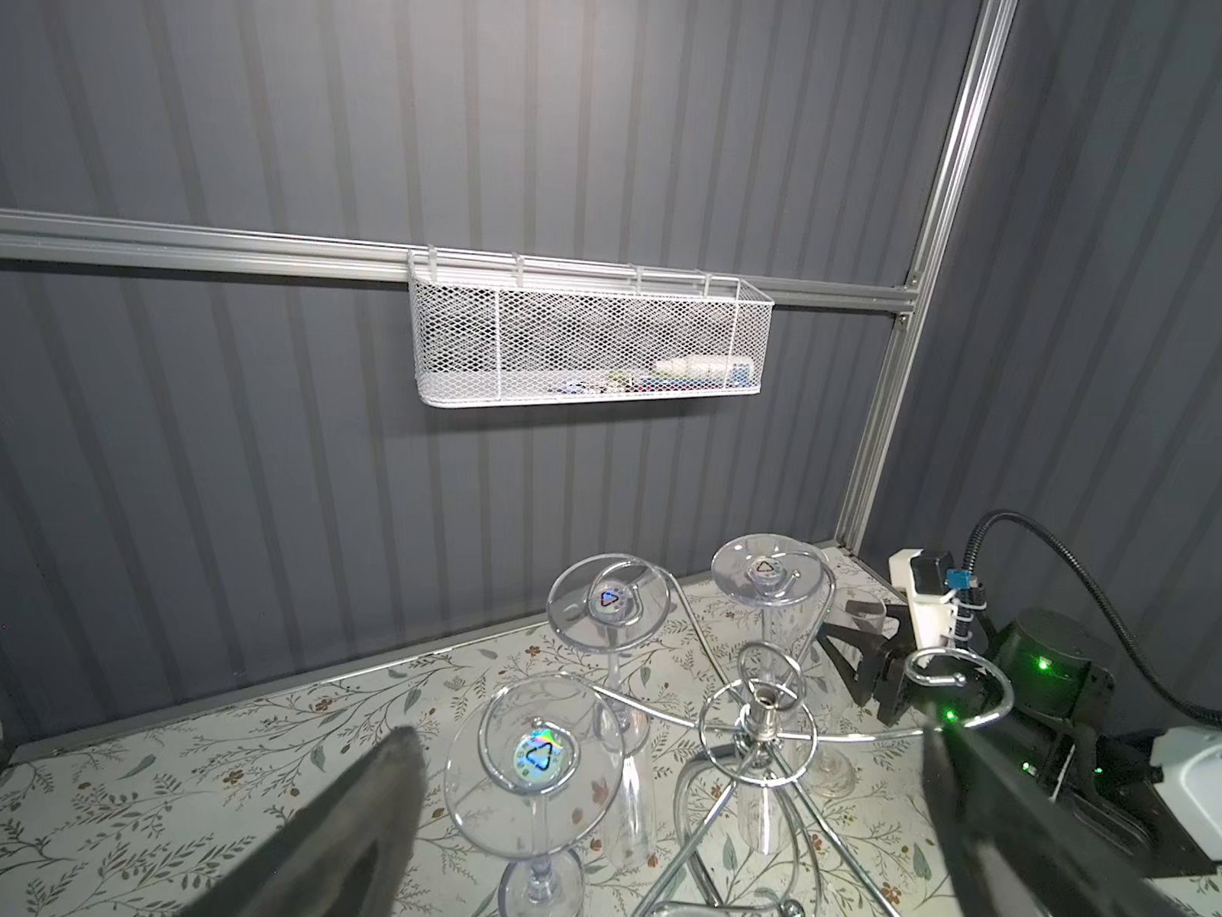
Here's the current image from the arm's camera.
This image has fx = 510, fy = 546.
depth of the white basket @ (530, 329)
[m] No need to be exact. Just the number. Answer: 0.49
How long is the white basket @ (530, 329) physically? [m] No need to be exact. Just the number. Answer: 0.39
